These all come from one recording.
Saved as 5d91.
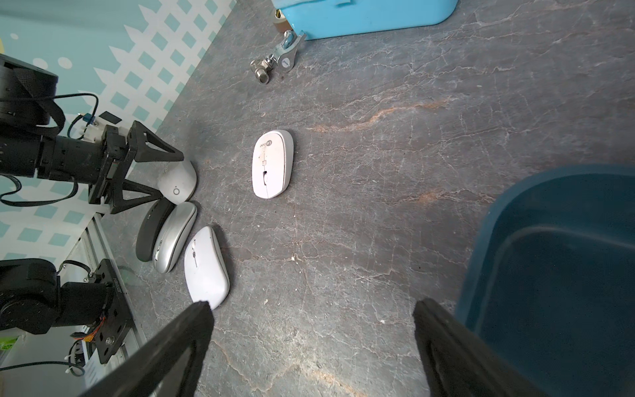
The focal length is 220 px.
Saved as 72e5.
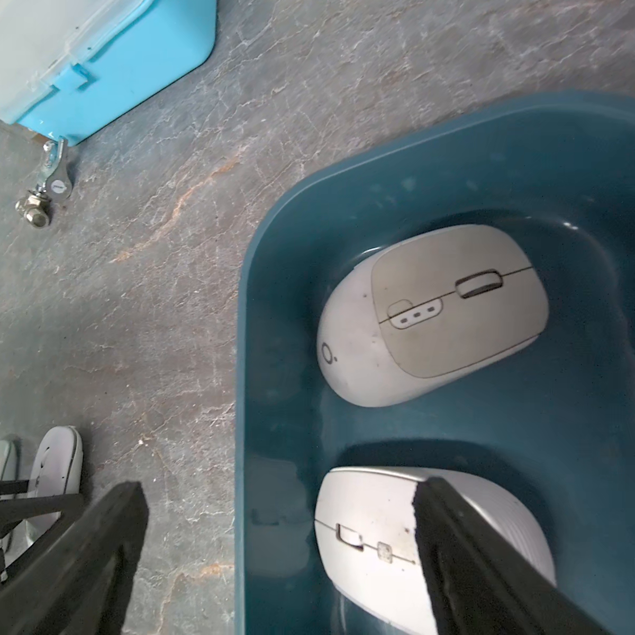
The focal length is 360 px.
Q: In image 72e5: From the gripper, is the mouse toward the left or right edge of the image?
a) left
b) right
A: b
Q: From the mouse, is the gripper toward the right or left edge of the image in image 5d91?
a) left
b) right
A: b
